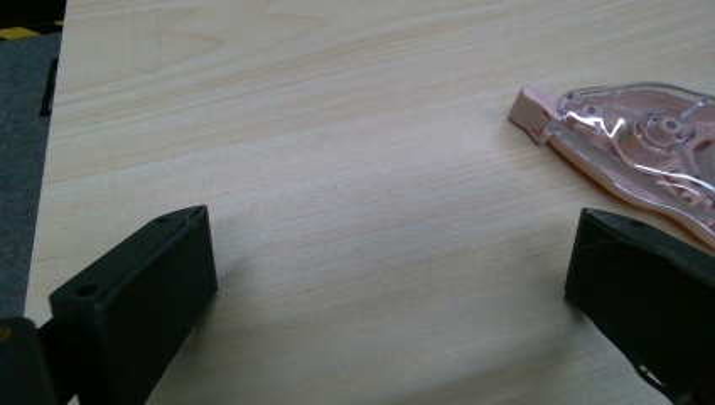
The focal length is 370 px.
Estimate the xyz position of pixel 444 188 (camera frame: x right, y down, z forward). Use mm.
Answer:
(26, -4, 111)

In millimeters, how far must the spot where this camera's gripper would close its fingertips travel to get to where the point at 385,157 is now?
22

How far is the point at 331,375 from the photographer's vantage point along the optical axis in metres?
0.09

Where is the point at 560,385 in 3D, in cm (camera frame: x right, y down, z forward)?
(4.9, 4.4, 8.7)

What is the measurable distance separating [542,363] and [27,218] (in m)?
0.90

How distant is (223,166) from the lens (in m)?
0.12

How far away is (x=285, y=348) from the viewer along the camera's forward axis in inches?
3.60

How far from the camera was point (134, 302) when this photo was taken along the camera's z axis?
6.0 cm

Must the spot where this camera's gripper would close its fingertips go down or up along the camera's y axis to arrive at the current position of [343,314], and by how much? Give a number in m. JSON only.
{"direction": "down", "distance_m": 0.022}

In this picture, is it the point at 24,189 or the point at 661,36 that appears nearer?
the point at 661,36

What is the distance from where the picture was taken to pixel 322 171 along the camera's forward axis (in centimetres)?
11.4

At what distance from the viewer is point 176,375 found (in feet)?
0.29

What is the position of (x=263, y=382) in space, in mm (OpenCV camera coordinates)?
(-23, 43, 88)

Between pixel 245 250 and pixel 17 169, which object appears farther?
pixel 17 169

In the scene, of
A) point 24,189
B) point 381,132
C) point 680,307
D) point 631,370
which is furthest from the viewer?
point 24,189

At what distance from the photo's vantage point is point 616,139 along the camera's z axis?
108mm

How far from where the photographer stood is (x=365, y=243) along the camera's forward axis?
0.340 ft

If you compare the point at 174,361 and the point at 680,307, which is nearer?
the point at 680,307

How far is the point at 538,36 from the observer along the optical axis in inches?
5.53

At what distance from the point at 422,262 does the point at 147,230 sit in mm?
67

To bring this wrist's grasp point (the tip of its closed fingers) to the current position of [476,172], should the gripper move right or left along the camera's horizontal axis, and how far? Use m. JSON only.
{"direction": "right", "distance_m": 0.027}

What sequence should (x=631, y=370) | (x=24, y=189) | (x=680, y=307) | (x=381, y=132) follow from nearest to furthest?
1. (x=680, y=307)
2. (x=631, y=370)
3. (x=381, y=132)
4. (x=24, y=189)

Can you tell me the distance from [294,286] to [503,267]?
5.7 cm

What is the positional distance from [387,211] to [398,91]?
0.05 metres

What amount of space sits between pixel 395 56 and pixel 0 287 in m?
0.83

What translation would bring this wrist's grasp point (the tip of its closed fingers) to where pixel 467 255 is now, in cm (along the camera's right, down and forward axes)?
(2.1, 0.7, -1.2)

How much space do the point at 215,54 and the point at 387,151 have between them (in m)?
0.08
